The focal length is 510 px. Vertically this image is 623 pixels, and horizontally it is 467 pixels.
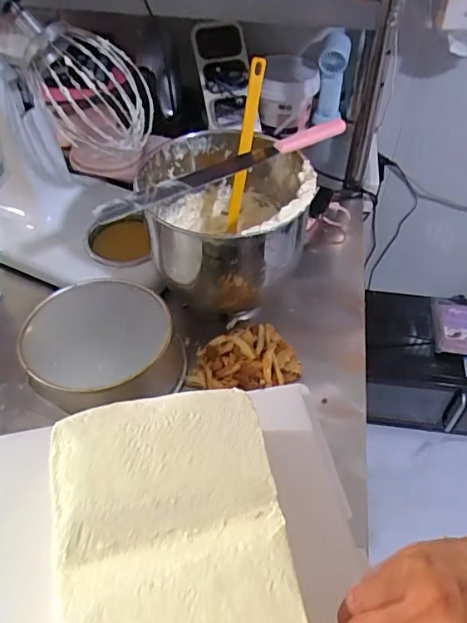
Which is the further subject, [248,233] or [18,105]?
[18,105]

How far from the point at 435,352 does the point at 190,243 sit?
2.872ft

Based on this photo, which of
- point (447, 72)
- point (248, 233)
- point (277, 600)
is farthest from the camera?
point (447, 72)

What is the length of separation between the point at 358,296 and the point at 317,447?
72.3 cm

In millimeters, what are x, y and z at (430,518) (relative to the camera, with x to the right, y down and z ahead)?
(511, 540, 1279)

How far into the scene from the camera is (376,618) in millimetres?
305

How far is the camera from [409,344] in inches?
51.16

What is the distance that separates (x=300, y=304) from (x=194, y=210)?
1.067 ft

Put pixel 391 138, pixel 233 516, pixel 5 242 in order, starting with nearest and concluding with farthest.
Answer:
pixel 233 516 < pixel 5 242 < pixel 391 138

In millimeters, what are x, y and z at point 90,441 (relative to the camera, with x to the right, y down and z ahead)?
(-105, 97, 375)

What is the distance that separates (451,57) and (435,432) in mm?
908

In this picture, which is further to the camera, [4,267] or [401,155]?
[401,155]

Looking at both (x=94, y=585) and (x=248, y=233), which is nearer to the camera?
(x=94, y=585)

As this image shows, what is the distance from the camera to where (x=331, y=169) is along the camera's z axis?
3.453 feet

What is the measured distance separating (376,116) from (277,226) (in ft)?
1.442

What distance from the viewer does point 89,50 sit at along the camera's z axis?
0.634 meters

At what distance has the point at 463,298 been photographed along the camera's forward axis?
4.456ft

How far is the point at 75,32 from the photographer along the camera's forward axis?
24.70 inches

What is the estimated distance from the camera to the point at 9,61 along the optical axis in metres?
0.699

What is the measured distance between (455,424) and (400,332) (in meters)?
0.287

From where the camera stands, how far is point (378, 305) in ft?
4.407

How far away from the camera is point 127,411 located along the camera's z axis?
1.294ft

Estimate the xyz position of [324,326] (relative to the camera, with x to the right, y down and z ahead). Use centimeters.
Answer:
(19.6, 3.4, 108.2)
